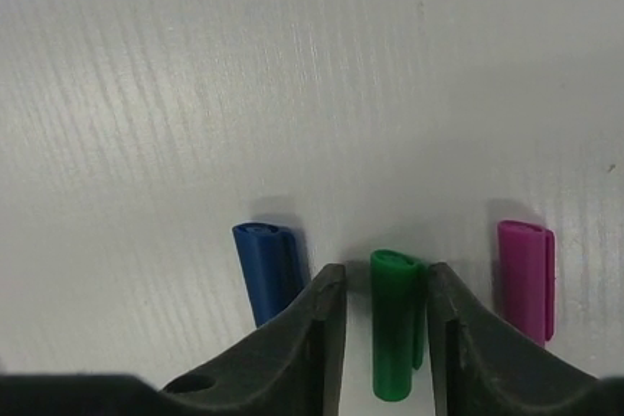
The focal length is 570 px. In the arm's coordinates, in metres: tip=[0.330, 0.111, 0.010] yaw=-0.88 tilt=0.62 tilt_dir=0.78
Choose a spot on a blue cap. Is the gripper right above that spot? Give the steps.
Blue cap: pixel (265, 269)
Where the gripper would land: (385, 276)
Gap right in the picture ~ -0.029 m
Gap up in the picture ~ 0.004 m
Picture right, in the arm's axes = (cos(yaw), sin(yaw)) = (cos(-0.88), sin(-0.88)) = (0.637, -0.771)
Picture up, in the arm's axes = (-sin(yaw), cos(yaw)) = (0.771, 0.637)
Move = gap right * picture right + gap up * picture up = -0.029 * (0.637, -0.771) + 0.004 * (0.771, 0.637) = (-0.015, 0.025) m
Target = tip + move = (0.330, 0.111) + (-0.015, 0.025) = (0.315, 0.136) m
Distance to move = sqrt((-0.015)**2 + 0.025**2) = 0.029 m
Lined up (within 0.02 m)? 0.029 >= 0.02, so no
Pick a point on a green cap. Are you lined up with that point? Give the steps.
Green cap: pixel (392, 346)
Where the gripper would land: (385, 276)
Gap right in the picture ~ 0.003 m
Gap up in the picture ~ -0.017 m
Picture right, in the arm's axes = (cos(yaw), sin(yaw)) = (cos(-0.88), sin(-0.88)) = (0.637, -0.771)
Picture up, in the arm's axes = (-sin(yaw), cos(yaw)) = (0.771, 0.637)
Move = gap right * picture right + gap up * picture up = 0.003 * (0.637, -0.771) + (-0.017) * (0.771, 0.637) = (-0.011, -0.013) m
Target = tip + move = (0.330, 0.111) + (-0.011, -0.013) = (0.319, 0.098) m
Distance to move = sqrt((-0.011)**2 + (-0.013)**2) = 0.017 m
Lined up (within 0.02 m)? 0.017 < 0.02, so yes
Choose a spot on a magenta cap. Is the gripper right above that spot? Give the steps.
Magenta cap: pixel (525, 277)
Where the gripper would land: (385, 276)
Gap right in the picture ~ 0.036 m
Gap up in the picture ~ 0.003 m
Picture right, in the arm's axes = (cos(yaw), sin(yaw)) = (cos(-0.88), sin(-0.88)) = (0.637, -0.771)
Picture up, in the arm's axes = (-sin(yaw), cos(yaw)) = (0.771, 0.637)
Move = gap right * picture right + gap up * picture up = 0.036 * (0.637, -0.771) + 0.003 * (0.771, 0.637) = (0.025, -0.026) m
Target = tip + move = (0.330, 0.111) + (0.025, -0.026) = (0.355, 0.085) m
Distance to move = sqrt(0.025**2 + (-0.026)**2) = 0.036 m
Lined up (within 0.02 m)? 0.036 >= 0.02, so no
